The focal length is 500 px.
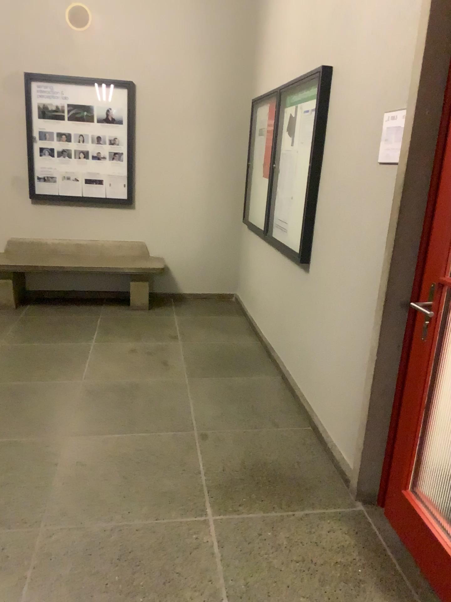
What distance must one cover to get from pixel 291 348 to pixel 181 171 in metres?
2.38

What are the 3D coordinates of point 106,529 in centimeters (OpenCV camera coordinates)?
(-48, 95, 202)

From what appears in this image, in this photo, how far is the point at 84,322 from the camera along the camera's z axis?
4.35 m

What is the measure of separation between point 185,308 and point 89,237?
119 centimetres

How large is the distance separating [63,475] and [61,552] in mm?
478

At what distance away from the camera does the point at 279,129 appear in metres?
3.81

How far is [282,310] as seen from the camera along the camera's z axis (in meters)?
3.65

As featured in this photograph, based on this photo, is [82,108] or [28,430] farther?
[82,108]

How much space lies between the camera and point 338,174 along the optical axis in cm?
267

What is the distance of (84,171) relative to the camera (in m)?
4.81

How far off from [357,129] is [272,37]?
6.97 ft

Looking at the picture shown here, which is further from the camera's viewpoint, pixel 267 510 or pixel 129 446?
pixel 129 446

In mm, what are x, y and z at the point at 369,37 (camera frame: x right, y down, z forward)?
(665, -1182, 2289)

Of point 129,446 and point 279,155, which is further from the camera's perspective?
point 279,155

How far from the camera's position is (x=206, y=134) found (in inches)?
194

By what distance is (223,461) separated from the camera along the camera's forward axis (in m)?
2.51

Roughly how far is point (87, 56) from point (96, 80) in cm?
23

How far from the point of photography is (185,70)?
475cm

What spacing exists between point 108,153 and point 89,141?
20 centimetres

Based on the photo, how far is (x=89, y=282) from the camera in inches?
185

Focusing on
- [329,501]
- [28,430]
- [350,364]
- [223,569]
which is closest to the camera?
[223,569]

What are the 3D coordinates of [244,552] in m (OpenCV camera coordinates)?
(0.08, 1.01, 1.94)

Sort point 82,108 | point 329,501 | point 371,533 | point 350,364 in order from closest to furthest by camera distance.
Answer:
point 371,533 < point 329,501 < point 350,364 < point 82,108
